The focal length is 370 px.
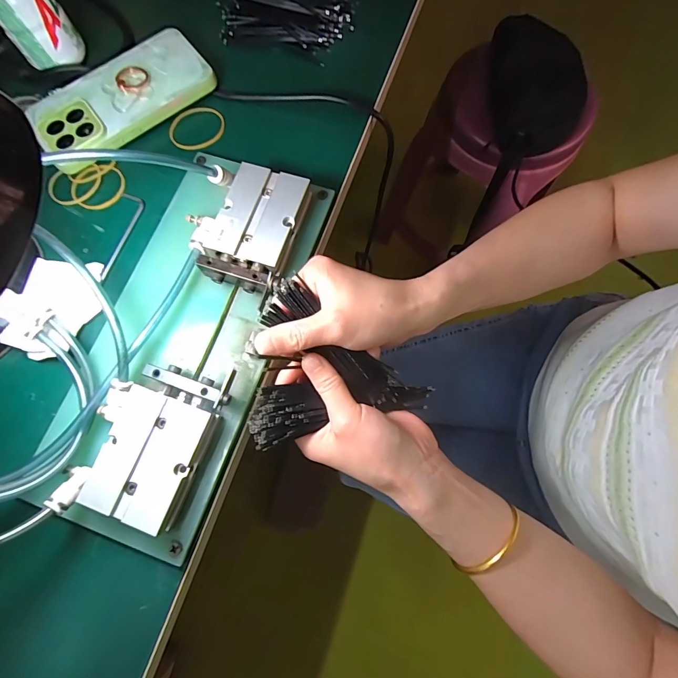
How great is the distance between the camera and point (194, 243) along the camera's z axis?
26.5 cm

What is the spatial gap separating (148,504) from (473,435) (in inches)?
16.62

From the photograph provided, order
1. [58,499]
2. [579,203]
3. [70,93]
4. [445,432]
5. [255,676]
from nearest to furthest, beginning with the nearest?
[58,499] < [579,203] < [70,93] < [445,432] < [255,676]

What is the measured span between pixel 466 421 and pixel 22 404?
486 millimetres

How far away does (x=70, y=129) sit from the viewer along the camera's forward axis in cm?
30.7

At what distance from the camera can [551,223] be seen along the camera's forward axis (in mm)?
288

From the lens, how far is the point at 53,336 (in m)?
0.250

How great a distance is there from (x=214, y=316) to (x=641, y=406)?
0.288 m

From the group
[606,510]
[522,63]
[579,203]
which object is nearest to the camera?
[606,510]

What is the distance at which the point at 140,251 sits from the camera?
29.3 centimetres

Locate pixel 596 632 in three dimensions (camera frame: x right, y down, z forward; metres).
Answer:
(0.163, 0.186, 0.236)

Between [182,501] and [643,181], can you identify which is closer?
[182,501]

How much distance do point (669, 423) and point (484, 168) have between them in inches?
24.45

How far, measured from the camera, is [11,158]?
131 millimetres

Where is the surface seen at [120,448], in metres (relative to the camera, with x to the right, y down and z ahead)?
(-0.134, 0.067, 0.229)

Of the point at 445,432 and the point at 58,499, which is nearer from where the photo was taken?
the point at 58,499

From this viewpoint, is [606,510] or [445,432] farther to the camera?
[445,432]

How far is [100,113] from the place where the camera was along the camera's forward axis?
31.1 centimetres

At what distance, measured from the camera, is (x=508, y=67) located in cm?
63.6

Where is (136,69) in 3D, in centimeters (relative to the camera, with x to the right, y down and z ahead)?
(-17.4, -23.1, 32.0)

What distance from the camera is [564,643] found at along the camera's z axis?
23.4cm

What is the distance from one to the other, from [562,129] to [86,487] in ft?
2.700

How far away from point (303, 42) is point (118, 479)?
390 millimetres
